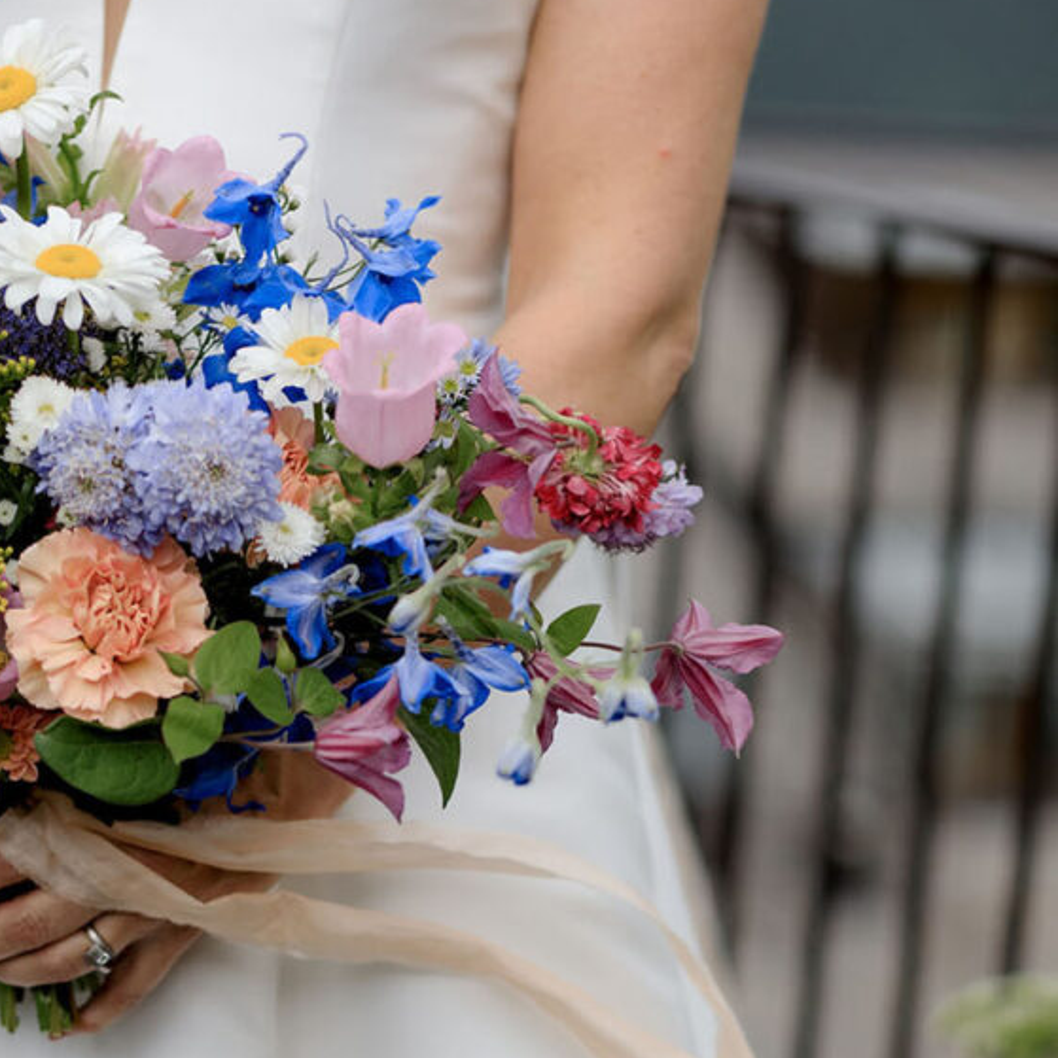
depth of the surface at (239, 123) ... 148 cm
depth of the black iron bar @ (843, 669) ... 296 cm
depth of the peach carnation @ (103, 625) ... 119 cm
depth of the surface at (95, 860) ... 129 cm
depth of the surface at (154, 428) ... 117 cm
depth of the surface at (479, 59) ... 150 cm
